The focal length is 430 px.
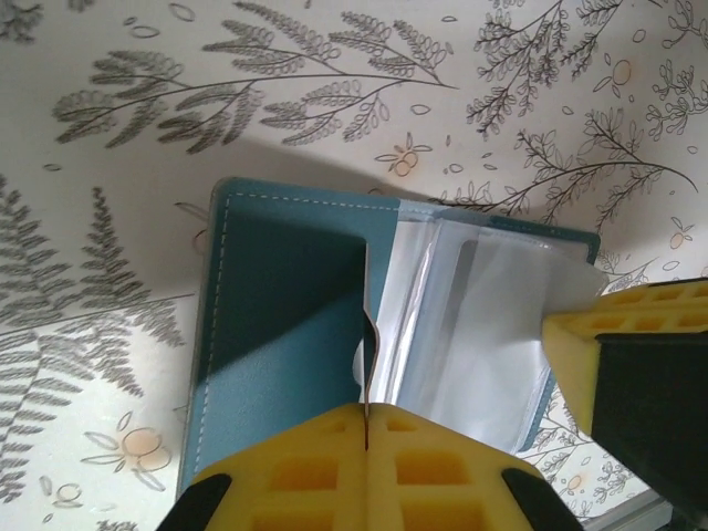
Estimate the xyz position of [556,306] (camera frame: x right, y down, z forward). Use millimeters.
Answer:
(75, 15, 161)

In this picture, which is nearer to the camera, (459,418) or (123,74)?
(123,74)

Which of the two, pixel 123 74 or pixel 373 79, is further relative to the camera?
pixel 373 79

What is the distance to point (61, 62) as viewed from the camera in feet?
0.323

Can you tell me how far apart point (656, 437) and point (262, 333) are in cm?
11.2

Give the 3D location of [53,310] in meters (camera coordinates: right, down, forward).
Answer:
(-0.080, 0.012, 0.113)

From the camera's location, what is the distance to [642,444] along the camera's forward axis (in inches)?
4.76

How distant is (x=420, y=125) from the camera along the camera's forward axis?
13.6cm

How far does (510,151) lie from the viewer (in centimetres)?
15.2

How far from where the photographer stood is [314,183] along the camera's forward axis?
12.9 cm

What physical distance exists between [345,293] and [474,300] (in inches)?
2.08

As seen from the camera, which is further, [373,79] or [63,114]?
[373,79]

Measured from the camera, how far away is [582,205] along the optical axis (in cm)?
17.3

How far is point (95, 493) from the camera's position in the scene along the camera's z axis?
13.2cm

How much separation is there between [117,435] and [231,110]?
4.01 inches

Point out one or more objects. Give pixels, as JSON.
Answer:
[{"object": "thin leaf", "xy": [364, 321]}]

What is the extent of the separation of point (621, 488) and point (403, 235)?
22.8 centimetres

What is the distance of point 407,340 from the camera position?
0.505 ft
